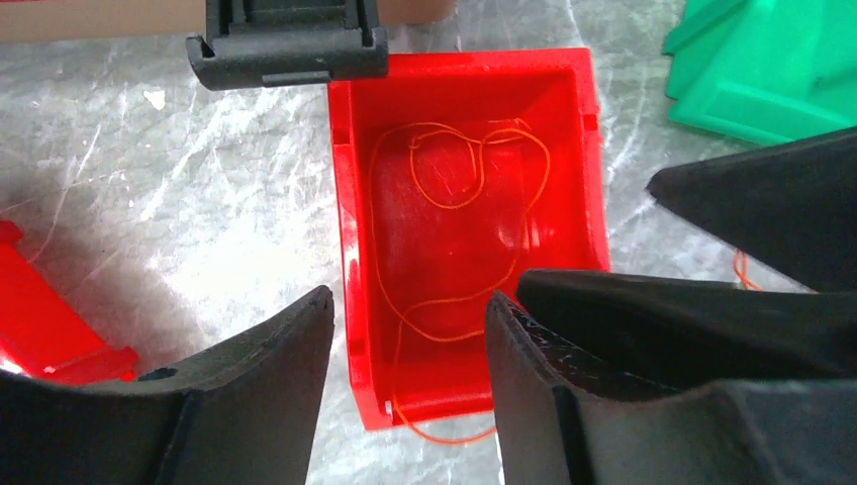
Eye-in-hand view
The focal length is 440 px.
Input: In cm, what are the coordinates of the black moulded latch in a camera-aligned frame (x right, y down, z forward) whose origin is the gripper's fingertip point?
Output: (-3.1, -6.8, -4.0)
